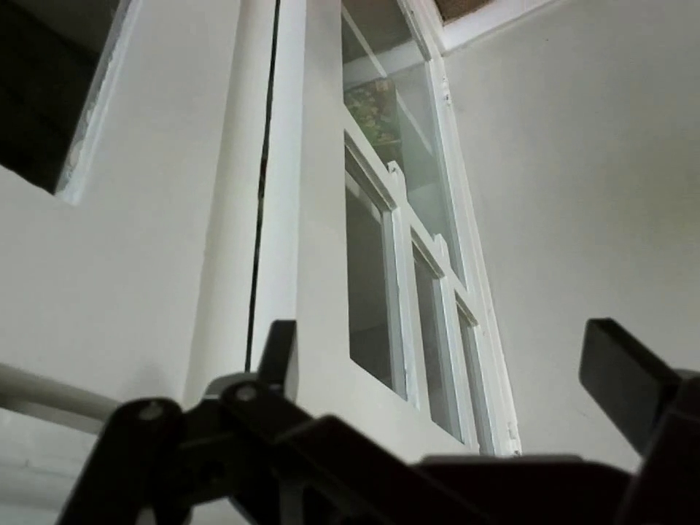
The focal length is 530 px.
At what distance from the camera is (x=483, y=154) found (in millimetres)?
891

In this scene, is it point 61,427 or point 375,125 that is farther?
point 375,125

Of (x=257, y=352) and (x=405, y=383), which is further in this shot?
(x=405, y=383)

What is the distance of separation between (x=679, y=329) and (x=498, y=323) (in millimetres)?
211

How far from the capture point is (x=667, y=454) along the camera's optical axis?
0.09m

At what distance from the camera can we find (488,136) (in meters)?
0.90

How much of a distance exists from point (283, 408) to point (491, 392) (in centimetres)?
57.4

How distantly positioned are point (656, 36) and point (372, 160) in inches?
25.86

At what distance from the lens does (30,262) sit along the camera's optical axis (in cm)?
16.2

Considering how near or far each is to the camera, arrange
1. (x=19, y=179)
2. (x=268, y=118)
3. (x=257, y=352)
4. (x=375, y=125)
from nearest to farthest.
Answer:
(x=19, y=179)
(x=257, y=352)
(x=268, y=118)
(x=375, y=125)

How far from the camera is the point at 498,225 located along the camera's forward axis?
816mm

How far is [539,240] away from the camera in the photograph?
772 millimetres

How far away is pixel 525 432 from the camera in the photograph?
0.66 metres

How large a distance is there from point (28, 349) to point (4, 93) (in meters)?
0.09

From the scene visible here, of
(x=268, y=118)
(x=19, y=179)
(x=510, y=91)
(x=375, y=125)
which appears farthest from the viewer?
(x=510, y=91)

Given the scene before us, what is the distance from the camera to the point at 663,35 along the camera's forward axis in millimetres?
839

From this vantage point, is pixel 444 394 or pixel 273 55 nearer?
pixel 273 55

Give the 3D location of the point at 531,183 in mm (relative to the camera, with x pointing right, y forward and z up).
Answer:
(278, 823, 121)

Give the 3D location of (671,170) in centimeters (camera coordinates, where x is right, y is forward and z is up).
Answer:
(43.5, 73.3, 12.4)

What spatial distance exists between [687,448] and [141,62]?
0.783ft

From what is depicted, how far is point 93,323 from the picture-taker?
175 millimetres

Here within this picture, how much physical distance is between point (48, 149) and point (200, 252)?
6.9cm

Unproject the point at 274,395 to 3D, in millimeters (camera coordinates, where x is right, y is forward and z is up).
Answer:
(-16, 115, -29)
